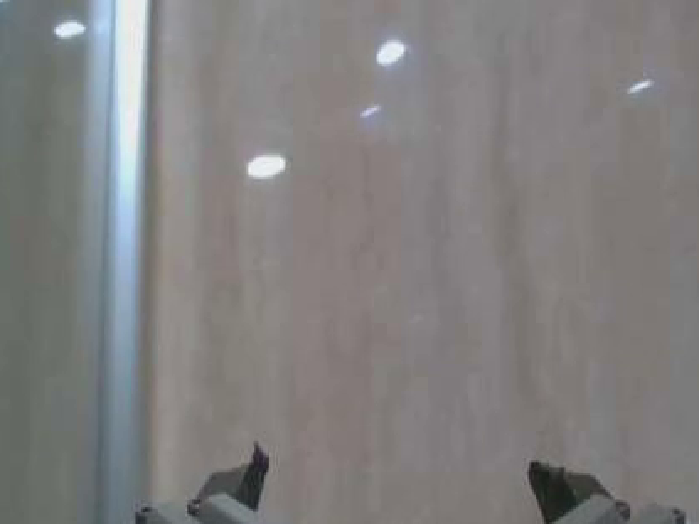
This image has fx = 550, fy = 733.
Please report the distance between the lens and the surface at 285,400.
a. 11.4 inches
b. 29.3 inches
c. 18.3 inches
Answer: c
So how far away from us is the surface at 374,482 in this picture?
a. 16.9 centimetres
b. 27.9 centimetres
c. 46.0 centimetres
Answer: c
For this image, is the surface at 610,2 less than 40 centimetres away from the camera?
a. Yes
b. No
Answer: b
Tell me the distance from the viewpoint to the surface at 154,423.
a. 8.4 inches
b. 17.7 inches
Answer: b
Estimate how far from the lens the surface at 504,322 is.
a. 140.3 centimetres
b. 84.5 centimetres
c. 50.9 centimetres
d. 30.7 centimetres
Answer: c
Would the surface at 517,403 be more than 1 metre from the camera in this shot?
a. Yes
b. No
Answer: b
